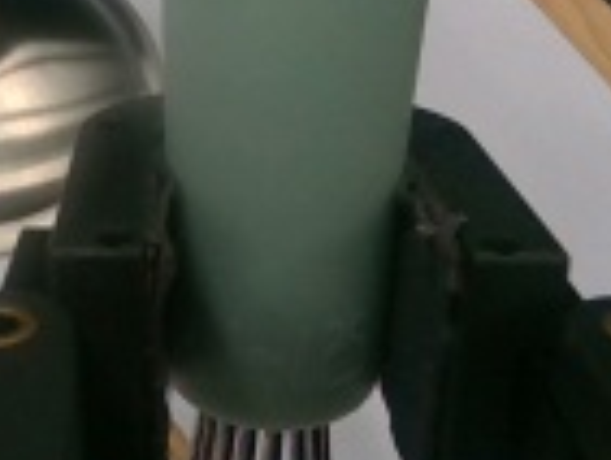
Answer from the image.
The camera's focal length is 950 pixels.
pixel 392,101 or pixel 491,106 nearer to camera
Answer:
Pixel 392,101.
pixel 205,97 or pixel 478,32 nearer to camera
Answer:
Pixel 205,97.
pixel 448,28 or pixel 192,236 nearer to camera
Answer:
Pixel 192,236.
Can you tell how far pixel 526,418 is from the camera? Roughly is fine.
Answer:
8 centimeters.
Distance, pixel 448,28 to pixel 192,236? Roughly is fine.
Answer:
34 centimeters.
